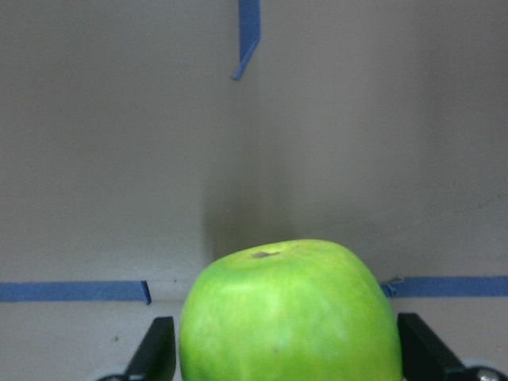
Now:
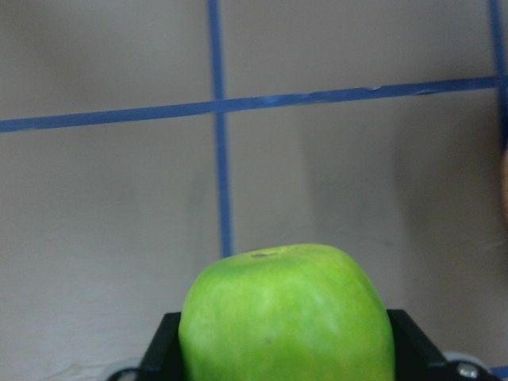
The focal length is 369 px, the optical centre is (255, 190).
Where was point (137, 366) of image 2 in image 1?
on the gripper
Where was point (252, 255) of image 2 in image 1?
moved
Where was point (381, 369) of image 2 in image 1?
moved
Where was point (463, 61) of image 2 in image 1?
out of view
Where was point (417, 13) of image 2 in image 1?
out of view
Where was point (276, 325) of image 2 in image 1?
moved
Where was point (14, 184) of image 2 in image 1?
out of view
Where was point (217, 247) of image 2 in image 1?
out of view
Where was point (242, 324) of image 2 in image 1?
moved
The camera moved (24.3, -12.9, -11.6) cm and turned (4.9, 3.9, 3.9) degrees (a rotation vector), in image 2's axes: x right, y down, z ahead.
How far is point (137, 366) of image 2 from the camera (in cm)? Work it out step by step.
Match in image 1: it moves with the camera, so can't triangulate
Depth ≈ 11.2 cm
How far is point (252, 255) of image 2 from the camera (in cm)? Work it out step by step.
Match in image 1: it moved, so can't triangulate
Depth ≈ 15.9 cm
